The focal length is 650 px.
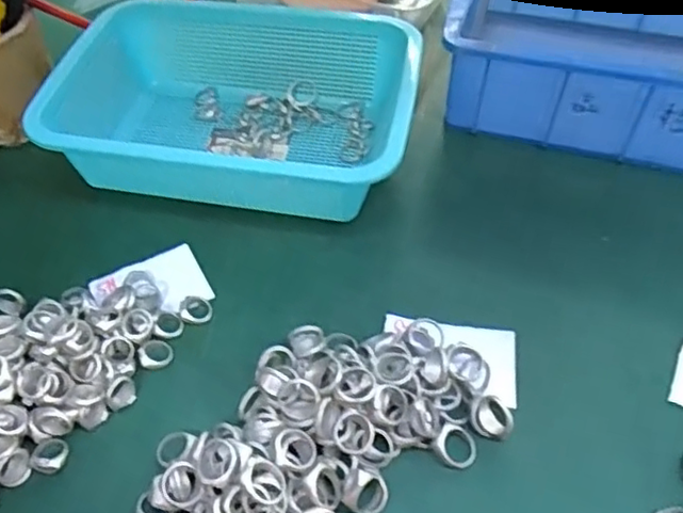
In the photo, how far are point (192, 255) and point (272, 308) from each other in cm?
7.5

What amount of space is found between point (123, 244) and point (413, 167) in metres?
0.233

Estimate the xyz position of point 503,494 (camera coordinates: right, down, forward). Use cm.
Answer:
(8.6, 12.8, 35.6)

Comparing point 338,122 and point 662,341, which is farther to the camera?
point 338,122

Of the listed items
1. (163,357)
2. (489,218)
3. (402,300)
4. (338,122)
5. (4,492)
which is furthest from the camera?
(338,122)

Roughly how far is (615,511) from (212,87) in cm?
43.7

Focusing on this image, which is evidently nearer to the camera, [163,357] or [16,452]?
[16,452]

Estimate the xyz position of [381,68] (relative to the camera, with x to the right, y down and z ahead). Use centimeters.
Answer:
(3.2, -15.2, 53.2)

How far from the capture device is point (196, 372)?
1.305 feet

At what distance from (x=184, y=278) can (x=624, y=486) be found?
290 millimetres

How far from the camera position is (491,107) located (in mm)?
518

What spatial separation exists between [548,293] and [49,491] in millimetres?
332

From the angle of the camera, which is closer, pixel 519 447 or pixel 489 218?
pixel 519 447

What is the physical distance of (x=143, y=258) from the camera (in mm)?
451

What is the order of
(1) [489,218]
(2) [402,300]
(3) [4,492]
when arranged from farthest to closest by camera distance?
(1) [489,218] > (2) [402,300] > (3) [4,492]

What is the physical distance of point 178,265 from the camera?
44.8 centimetres

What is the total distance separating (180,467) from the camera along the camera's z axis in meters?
0.334

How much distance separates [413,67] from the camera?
1.580 feet

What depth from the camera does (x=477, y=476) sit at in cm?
36.1

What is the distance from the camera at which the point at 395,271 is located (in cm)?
45.5

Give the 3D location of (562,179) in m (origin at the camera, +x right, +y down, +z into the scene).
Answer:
(0.166, -0.058, 0.514)

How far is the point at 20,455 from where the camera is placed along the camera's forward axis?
346 millimetres

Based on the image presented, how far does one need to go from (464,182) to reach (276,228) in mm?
151
